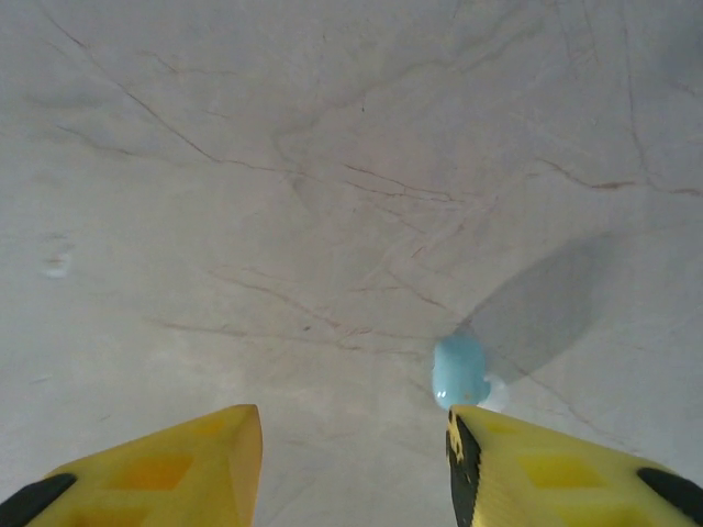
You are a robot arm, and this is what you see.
- Given 30 cm, is the light blue earbud at column 459, row 371 nearer the camera than that? (Y/N)
= Y.
- What is the direct line distance between the light blue earbud at column 459, row 371 and the surface at column 31, row 325 in centimeters?
= 12.5
- the surface at column 522, row 453 or the surface at column 31, row 325 nearer to camera
= surface at column 522, row 453
